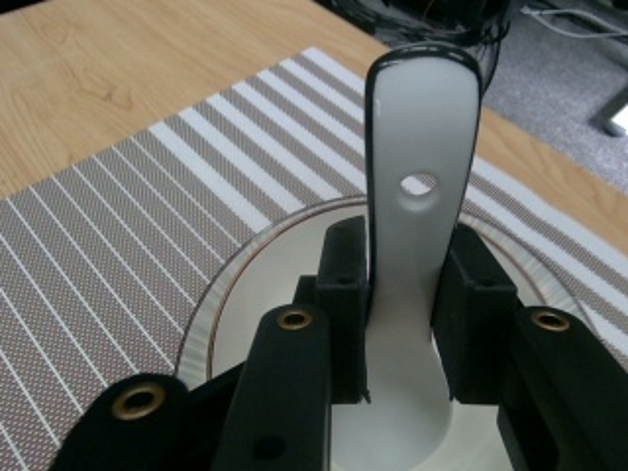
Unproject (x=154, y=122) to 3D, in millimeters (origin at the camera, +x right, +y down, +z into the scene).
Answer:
(-107, -76, 298)

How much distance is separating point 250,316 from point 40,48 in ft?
1.072

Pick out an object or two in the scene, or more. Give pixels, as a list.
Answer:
- spoon [420, 177]

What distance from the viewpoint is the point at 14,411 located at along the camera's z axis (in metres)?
0.197

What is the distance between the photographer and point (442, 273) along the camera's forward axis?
8.7cm

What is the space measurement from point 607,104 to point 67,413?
5.081 ft

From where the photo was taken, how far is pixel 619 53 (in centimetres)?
140.5

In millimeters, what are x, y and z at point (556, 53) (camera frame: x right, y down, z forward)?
(842, -632, 1400)

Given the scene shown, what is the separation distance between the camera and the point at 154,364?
0.207 metres

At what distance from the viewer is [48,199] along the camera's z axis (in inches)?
10.30

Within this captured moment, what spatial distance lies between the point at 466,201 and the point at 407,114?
0.206m

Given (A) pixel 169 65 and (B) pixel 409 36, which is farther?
(B) pixel 409 36

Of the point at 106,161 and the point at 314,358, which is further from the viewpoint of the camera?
the point at 106,161

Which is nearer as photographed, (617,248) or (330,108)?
(617,248)

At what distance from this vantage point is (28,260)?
239 mm

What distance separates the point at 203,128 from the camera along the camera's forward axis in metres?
0.296

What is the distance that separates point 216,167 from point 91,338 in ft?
0.394

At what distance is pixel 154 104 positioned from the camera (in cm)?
30.9
